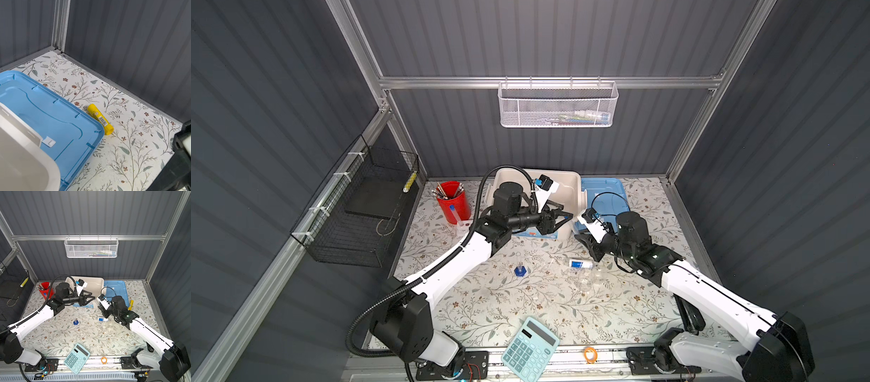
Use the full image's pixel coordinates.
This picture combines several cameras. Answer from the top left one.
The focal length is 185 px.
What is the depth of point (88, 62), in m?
0.779
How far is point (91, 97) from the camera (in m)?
0.595
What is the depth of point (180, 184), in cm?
17.7
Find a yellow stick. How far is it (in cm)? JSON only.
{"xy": [99, 120], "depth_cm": 50.9}
